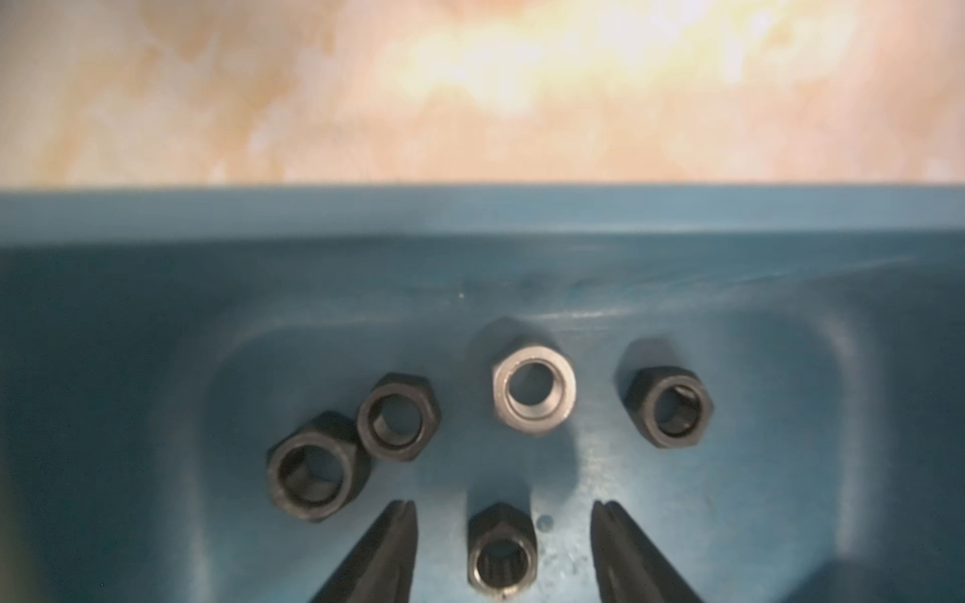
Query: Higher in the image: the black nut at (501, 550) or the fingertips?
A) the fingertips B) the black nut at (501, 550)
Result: A
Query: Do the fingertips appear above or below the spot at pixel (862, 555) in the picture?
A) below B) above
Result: B
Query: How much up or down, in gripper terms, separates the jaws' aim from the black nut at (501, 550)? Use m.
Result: Down: 0.018 meters.
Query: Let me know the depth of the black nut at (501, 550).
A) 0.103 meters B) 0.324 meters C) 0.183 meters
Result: A
